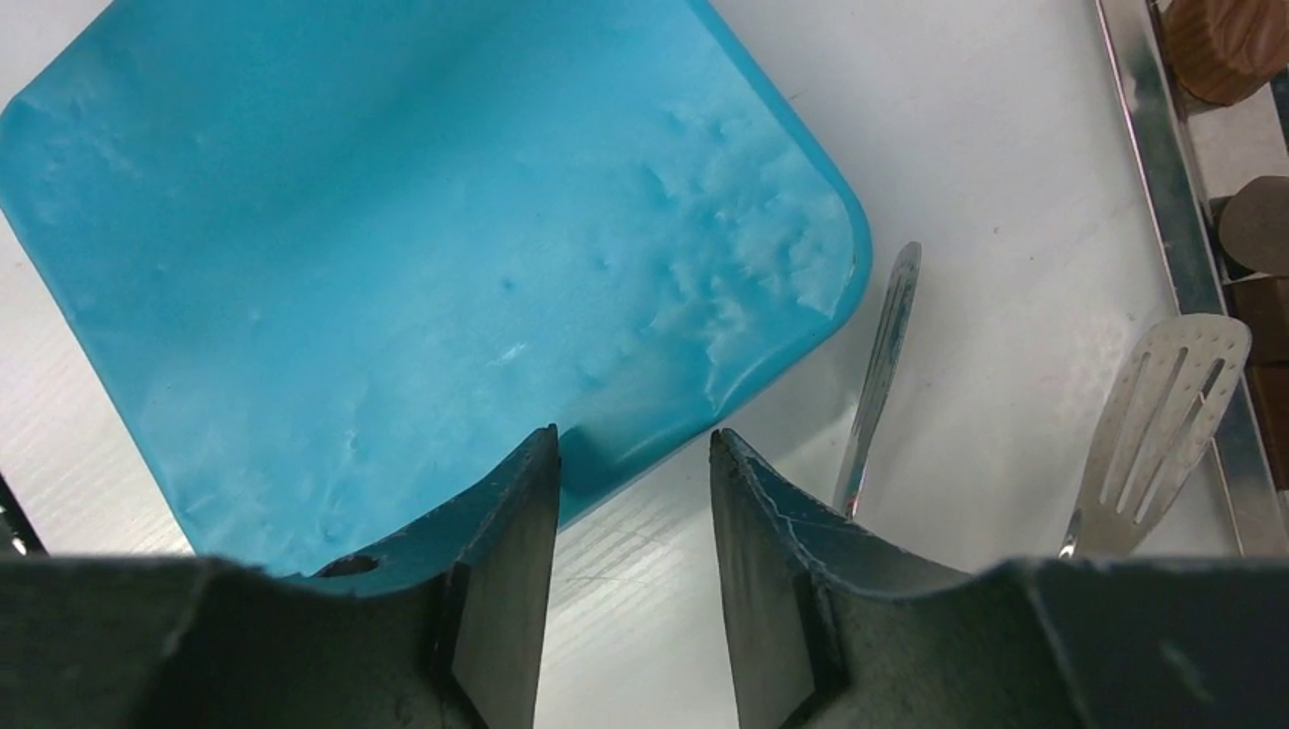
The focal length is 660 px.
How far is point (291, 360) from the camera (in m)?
0.165
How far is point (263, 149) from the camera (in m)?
0.167
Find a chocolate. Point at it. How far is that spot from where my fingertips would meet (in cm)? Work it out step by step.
Where the fingertips would meet: pixel (634, 441), depth ≈ 15.0 cm
Chocolate: pixel (1254, 213), depth ≈ 16.8 cm
Forward = object depth - fingertip depth = 16.8 - 15.0 = 1.8 cm
Right of the fingertips ≈ 16.0 cm
Down from the fingertips ≈ -5.6 cm
Straight-line distance = √(forward² + right² + down²) = √(1.8² + 16.0² + (-5.6)²) = 17.0 cm
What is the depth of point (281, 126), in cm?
16.6
